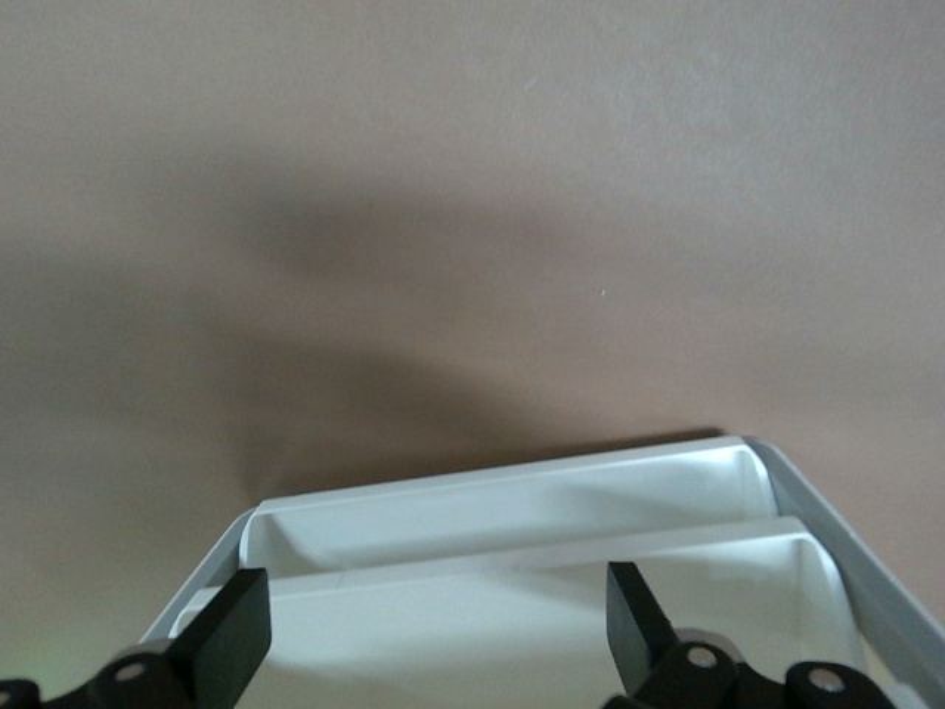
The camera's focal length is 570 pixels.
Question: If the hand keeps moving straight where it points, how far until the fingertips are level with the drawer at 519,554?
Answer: Approx. 6.1 centimetres.

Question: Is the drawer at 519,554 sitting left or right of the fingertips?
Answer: Right.

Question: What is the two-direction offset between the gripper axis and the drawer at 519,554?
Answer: 2.7 centimetres right; 2.0 centimetres down.

